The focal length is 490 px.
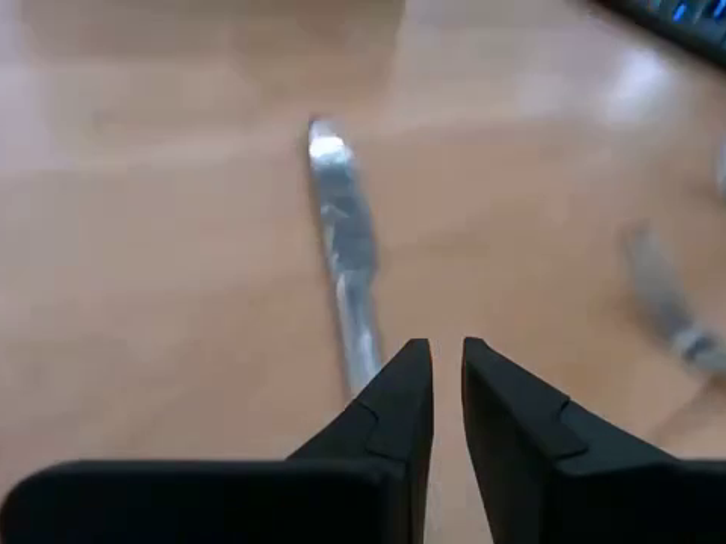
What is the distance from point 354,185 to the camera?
22.2 cm

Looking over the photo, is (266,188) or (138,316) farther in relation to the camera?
(266,188)

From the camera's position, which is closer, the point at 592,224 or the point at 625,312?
the point at 625,312

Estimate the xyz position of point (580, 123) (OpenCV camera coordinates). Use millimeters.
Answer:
(150, -103, 327)

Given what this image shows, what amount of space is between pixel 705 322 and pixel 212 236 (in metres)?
0.21

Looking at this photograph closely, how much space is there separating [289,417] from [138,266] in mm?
73

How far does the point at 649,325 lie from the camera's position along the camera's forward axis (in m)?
0.19

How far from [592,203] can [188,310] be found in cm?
21.0

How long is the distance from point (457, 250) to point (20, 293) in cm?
15.2

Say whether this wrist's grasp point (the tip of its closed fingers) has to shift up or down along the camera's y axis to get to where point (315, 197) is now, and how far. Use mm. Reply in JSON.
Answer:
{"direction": "up", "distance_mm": 52}

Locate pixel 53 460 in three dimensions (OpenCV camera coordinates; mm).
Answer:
(-72, 44, 119)

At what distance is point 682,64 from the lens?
49.2cm

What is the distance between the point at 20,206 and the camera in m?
0.17

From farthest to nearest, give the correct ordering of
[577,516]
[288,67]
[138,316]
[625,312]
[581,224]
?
[288,67], [581,224], [625,312], [138,316], [577,516]

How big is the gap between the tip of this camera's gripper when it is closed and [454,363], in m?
0.06

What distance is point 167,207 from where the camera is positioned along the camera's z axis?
188 mm

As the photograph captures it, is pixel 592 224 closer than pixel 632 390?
No

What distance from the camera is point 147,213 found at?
0.604 feet

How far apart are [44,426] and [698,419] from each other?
7.90 inches

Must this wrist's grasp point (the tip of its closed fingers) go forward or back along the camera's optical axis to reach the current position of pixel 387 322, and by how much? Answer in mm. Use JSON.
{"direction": "forward", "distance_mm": 61}

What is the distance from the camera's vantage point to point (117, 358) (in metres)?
0.14

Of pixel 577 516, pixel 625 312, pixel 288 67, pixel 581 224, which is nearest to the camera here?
pixel 577 516

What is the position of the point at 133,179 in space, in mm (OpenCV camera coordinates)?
(-88, -36, 196)

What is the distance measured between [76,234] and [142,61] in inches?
5.33

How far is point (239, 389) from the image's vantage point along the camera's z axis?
14.1 cm

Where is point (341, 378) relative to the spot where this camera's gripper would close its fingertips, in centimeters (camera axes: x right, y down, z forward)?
(-2.4, 1.2, 4.1)

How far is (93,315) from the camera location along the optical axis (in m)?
0.15
